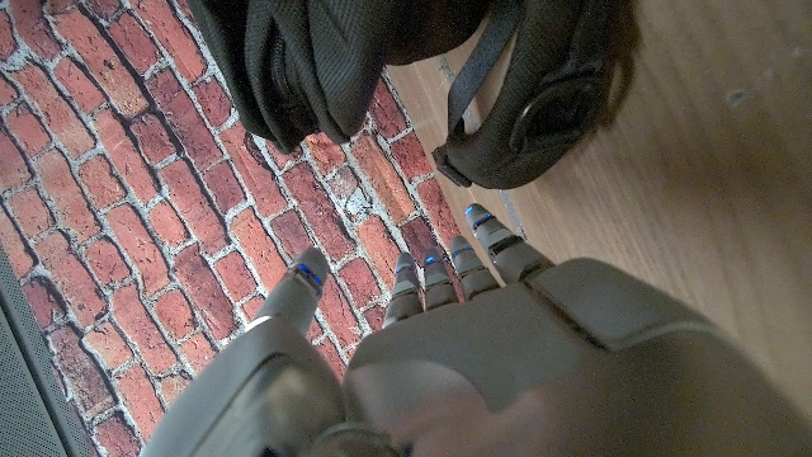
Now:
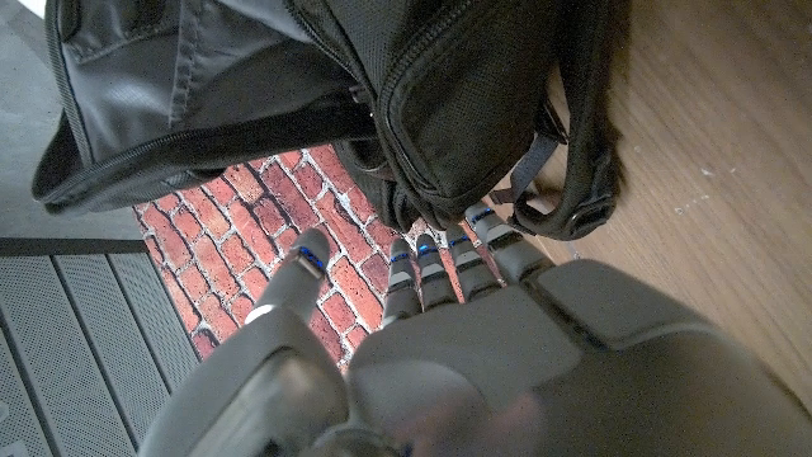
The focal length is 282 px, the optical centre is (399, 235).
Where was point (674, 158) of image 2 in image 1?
out of view
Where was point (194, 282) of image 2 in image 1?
[32, 212]
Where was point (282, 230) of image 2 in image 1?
[169, 160]
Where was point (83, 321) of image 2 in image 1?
out of view
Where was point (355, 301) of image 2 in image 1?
[259, 265]
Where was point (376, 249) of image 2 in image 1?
[291, 204]
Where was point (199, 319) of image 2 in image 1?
[34, 262]
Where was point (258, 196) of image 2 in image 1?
[139, 109]
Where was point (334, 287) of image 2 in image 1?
[232, 244]
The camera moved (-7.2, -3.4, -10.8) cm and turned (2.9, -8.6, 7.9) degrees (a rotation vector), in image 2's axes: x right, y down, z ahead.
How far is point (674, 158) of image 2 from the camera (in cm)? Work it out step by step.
Same point in image 1: out of view, so can't triangulate
Estimated depth ≈ 16.3 cm
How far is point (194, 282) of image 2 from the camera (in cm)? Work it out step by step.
Same point in image 1: (32, 212)
Lens distortion: small
Corrected for the turn = (32, 212) rotated by (-2.9, 8.6, -7.9) degrees = (129, 269)
Disparity in x = 129 − 194 = -65 px
Pixels from centre = 129 − 399 = -270 px
Depth = (focal length × move right − pixels from centre × move ahead) ÷ disparity = (282 × (-7.2) − (-270) × (-10.8)) ÷ (-65) = (-2030.4 − 2916) ÷ (-65) = -4946.4 ÷ (-65) = 76.1 cm
